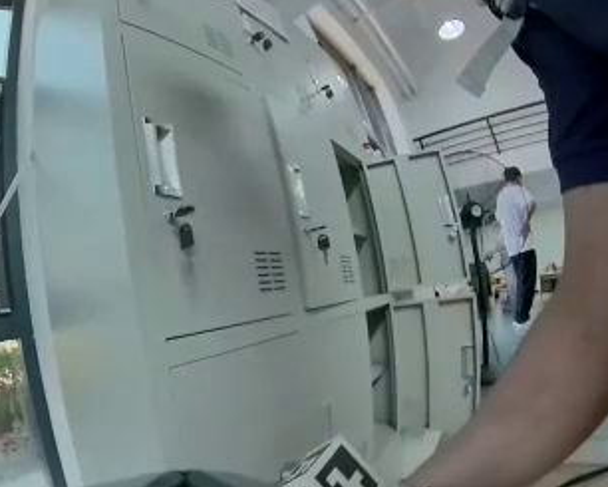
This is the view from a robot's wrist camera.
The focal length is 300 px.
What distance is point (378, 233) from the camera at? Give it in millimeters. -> 994 mm
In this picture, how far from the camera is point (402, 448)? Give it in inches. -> 31 in
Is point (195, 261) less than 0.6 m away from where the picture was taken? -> yes
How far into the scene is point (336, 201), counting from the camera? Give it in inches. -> 28 in
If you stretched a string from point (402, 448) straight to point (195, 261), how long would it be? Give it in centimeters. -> 83 cm
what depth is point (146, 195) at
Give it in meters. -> 0.31 m
